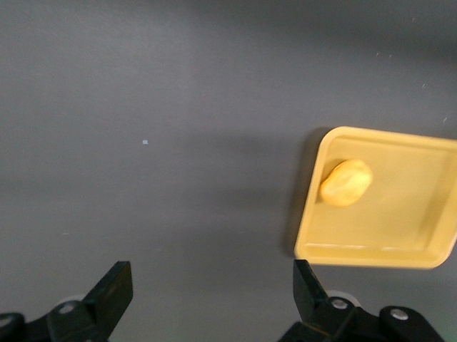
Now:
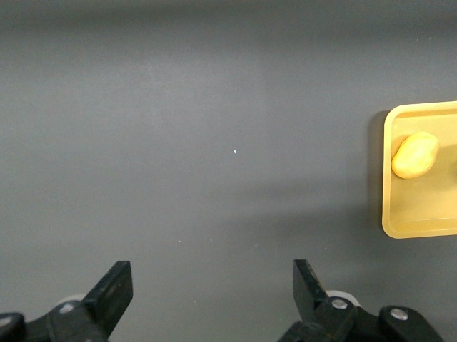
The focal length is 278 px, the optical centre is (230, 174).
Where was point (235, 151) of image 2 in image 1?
[145, 141]
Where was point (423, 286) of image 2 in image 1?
hidden
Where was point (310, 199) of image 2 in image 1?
[226, 210]
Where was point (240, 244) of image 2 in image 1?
[139, 245]
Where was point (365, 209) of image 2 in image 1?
[282, 228]
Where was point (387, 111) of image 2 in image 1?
[327, 129]
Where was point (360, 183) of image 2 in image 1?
[283, 201]
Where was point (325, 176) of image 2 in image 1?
[246, 187]
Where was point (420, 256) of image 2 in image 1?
[326, 280]
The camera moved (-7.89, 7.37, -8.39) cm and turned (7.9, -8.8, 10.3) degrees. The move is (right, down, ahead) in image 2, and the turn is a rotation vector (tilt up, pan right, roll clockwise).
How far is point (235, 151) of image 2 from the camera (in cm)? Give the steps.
Match in image 1: (145, 141)
Lens distortion: small
Corrected for the turn = (145, 141) rotated by (-7.9, 8.8, -10.3) degrees = (189, 191)
Shift in x = 189 − 235 = -46 px
Pixels from centre = 189 − 230 = -41 px
Depth = (focal length × move right − pixels from centre × move ahead) ÷ shift = (278 × (-7.89) − (-41) × (-8.39)) ÷ (-46) = (-2193.42 − 343.99) ÷ (-46) = -2537.41 ÷ (-46) = 55.2 cm
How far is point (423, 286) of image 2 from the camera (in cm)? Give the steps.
Match in image 1: hidden, so can't triangulate
Depth ≈ 59.8 cm
